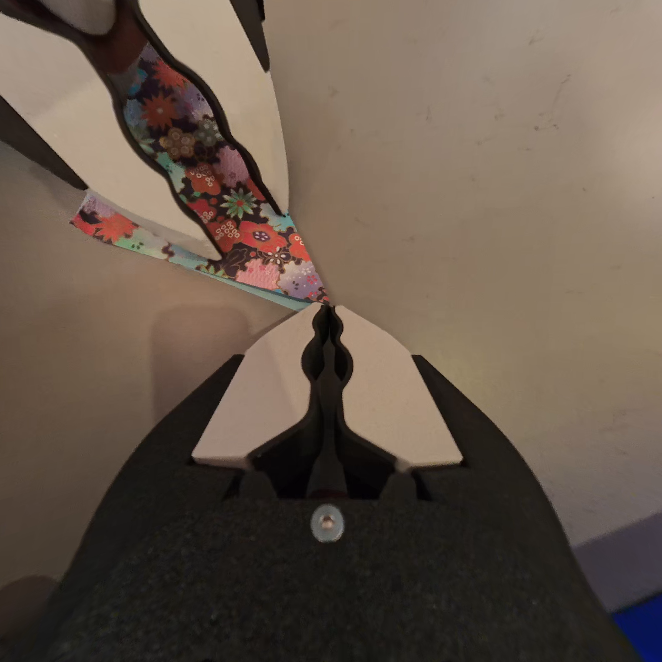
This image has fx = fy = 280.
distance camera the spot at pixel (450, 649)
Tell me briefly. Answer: From the lens, the spot at pixel (450, 649) is about 37 millimeters away.
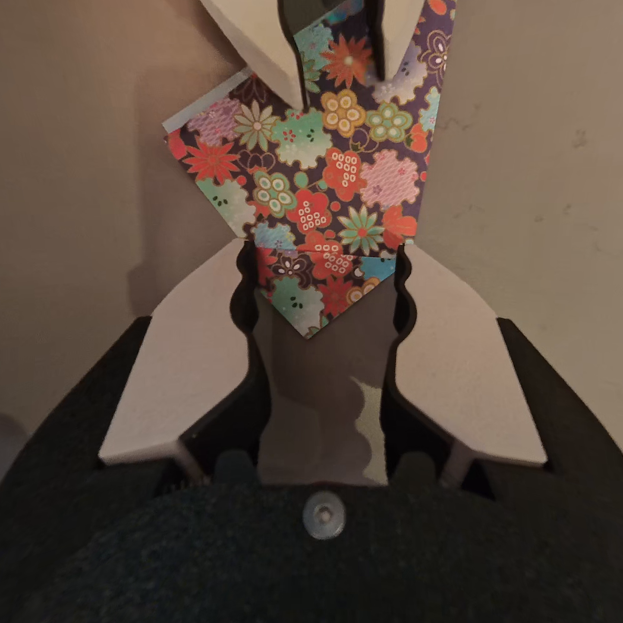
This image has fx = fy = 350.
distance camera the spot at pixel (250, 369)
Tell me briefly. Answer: From the lens, the spot at pixel (250, 369) is about 78 millimeters away.
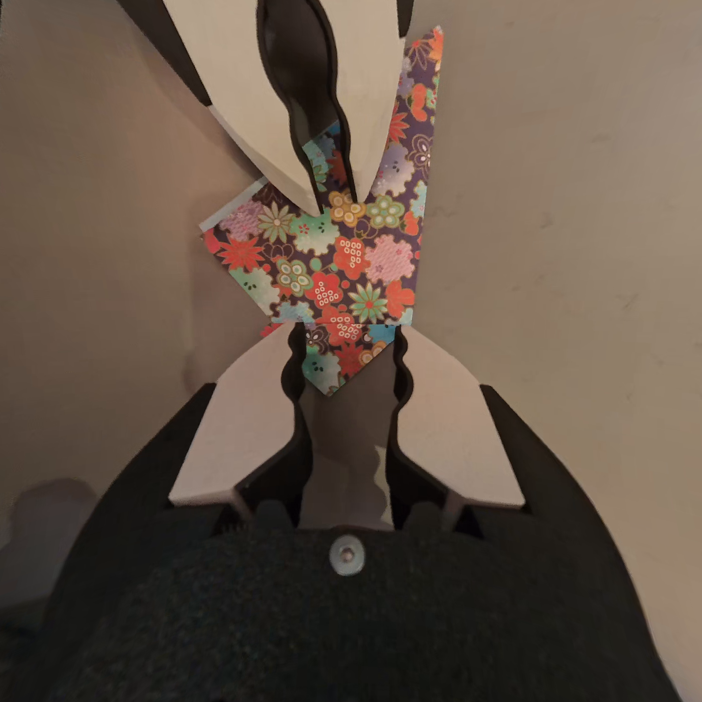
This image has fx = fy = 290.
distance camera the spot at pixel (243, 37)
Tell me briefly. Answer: From the lens, the spot at pixel (243, 37) is about 89 millimeters away.
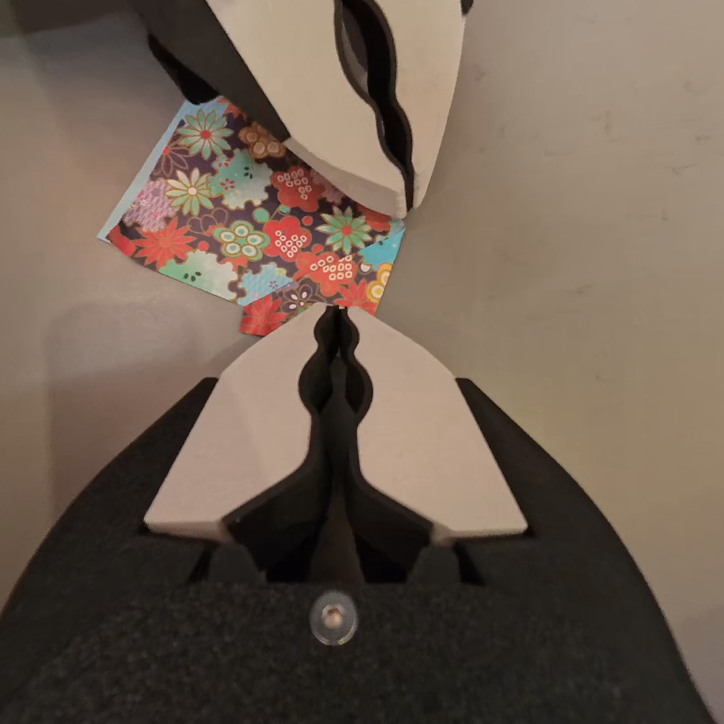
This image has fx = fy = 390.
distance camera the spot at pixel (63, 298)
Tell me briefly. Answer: From the lens, the spot at pixel (63, 298) is about 134 millimeters away.
